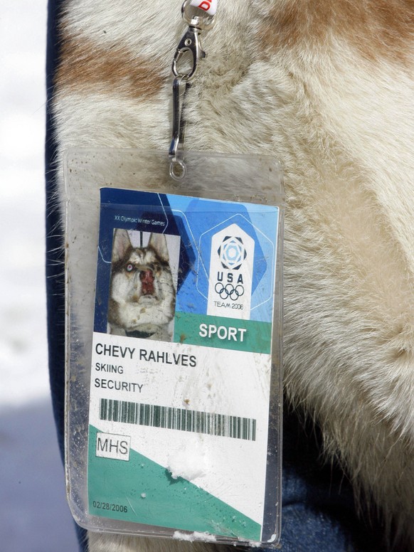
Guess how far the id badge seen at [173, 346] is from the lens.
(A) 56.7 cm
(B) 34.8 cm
B
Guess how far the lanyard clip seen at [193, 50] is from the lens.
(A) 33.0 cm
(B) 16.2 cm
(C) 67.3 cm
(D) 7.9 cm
A
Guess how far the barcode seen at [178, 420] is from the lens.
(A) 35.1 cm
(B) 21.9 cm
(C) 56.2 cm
A
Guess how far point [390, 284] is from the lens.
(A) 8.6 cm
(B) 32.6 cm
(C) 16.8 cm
B
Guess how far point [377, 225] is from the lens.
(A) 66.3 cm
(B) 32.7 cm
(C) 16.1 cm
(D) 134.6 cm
B
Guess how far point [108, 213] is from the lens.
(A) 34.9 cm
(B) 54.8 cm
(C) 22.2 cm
A
